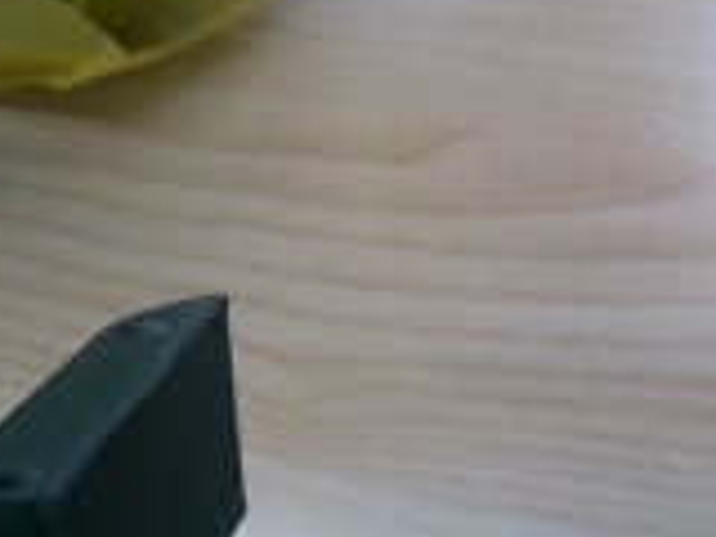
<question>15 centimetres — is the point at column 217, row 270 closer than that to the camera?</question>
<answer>No.</answer>
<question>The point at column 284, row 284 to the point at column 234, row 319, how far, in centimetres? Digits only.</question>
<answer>1.1</answer>
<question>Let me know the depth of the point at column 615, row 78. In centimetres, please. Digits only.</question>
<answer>21.4</answer>
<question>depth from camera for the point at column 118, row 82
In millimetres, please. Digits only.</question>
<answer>241</answer>
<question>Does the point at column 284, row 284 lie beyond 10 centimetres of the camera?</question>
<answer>Yes.</answer>
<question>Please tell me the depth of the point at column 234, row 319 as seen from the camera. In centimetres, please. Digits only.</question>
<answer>18.3</answer>
